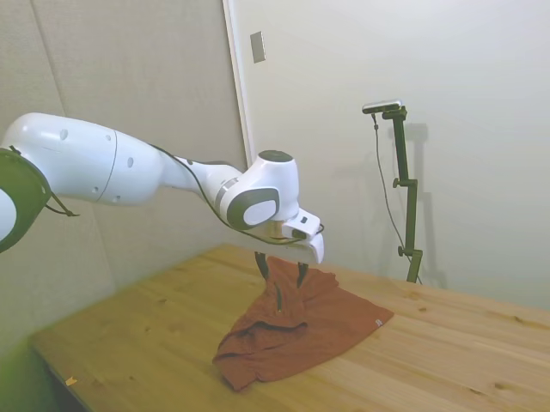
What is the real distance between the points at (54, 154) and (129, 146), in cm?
8.9
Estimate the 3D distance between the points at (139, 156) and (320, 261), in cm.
43.5
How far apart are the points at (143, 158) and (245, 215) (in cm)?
20.8
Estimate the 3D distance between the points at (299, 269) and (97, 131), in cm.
50.6
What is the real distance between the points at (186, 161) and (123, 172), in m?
0.195
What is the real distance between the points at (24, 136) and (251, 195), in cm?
33.5
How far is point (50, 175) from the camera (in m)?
0.414
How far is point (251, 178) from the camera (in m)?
0.629
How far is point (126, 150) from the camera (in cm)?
46.4
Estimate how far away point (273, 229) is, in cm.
71.0
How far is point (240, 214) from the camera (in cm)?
61.3
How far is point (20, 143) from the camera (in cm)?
40.0
